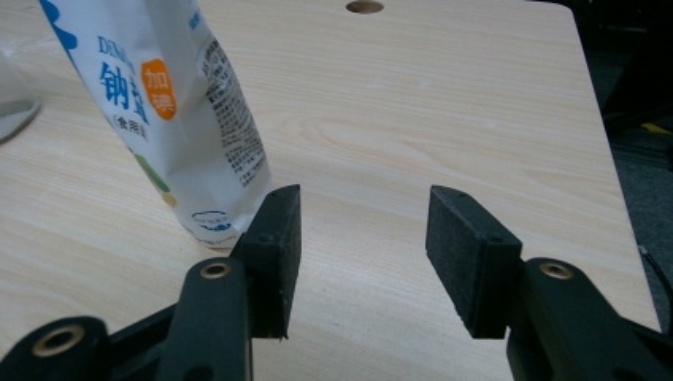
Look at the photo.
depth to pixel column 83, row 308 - 175 millimeters.
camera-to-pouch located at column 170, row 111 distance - 113 millimeters.
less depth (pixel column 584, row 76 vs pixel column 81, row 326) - Pixel column 81, row 326.
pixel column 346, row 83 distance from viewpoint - 316 millimeters.
